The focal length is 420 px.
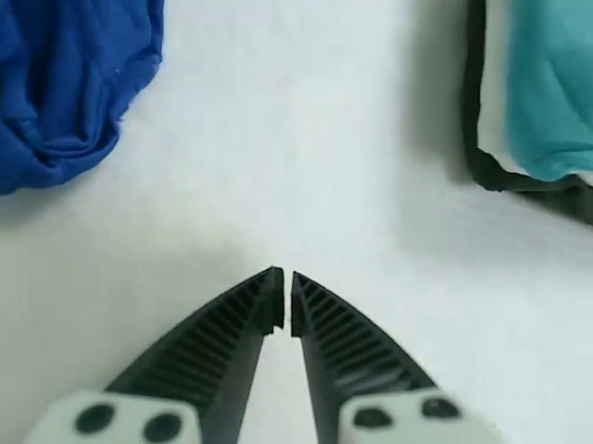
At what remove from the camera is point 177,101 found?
0.16m

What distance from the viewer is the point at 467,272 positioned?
0.537 ft

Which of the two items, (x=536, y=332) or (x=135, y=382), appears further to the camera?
(x=536, y=332)

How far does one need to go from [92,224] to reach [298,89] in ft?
0.31

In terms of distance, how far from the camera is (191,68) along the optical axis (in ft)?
0.55

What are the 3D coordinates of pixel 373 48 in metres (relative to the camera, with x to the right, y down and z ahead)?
(0.030, -0.077, 0.185)

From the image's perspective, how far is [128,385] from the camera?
3.16 inches

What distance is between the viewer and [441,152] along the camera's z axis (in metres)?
0.18

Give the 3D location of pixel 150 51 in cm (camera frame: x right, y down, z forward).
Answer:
(-5.8, -6.5, 15.9)

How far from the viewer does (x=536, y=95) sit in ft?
0.44

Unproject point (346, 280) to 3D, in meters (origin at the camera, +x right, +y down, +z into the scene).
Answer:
(0.015, 0.022, 0.155)

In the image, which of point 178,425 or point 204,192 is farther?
point 204,192

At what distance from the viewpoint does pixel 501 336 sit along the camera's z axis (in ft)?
0.52

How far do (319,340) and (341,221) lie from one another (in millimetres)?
70

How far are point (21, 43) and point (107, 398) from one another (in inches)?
5.23

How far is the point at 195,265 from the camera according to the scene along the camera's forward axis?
0.15 meters

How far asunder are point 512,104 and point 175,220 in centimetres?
12.3

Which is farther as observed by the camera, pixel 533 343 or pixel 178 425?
pixel 533 343

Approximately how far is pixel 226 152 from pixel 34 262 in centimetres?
7.5

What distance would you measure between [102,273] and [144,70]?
0.247 feet

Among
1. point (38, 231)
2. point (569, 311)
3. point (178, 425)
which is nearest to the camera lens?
point (178, 425)

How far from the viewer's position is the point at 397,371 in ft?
0.28

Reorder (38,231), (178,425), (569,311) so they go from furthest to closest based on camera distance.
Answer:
(569,311)
(38,231)
(178,425)
